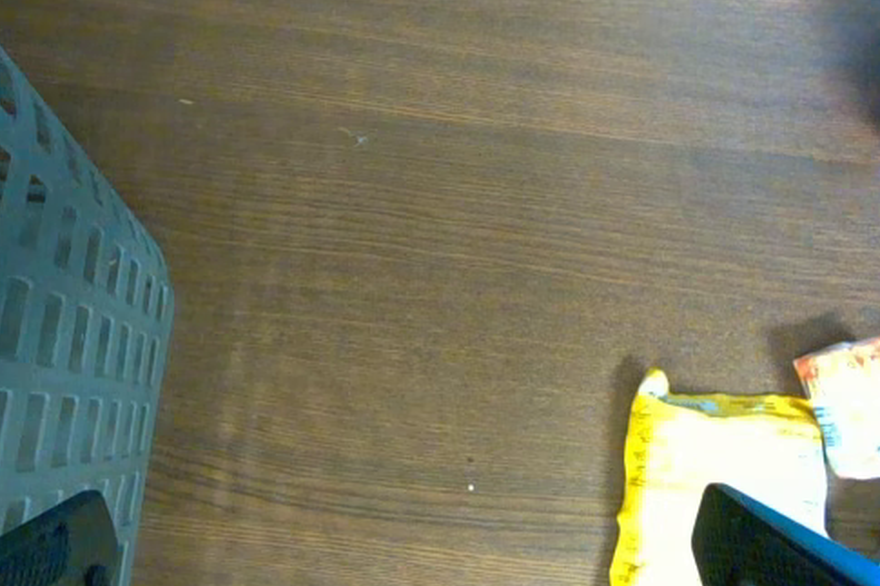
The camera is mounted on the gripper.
(1) Compute the lateral displacement of the yellow packet @ (715, 438) from the center of the fingertips.
Solution: right 18.2cm
(2) lateral delta fingertips to the grey crate @ (0, 300)
Solution: left 13.4cm
(3) How far to go forward till I'm level with the grey crate @ (0, 300)?
Solution: 10.5cm
